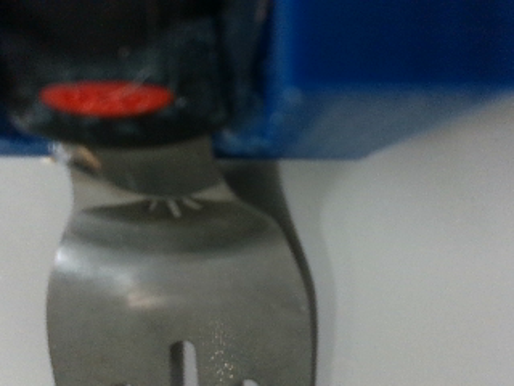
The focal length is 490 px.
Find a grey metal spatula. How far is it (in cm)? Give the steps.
Pixel: (177, 290)
Edges: (57, 261), (294, 261)
Apparent size = 294 - 57 = 237 px
Actual size ≈ 3.7 cm
Distance from the camera = focal length * actual size / apparent size = 490 * 3.7 / 237 = 7.6 cm
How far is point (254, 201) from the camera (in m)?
0.078
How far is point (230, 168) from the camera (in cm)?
7.6
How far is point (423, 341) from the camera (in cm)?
8.6
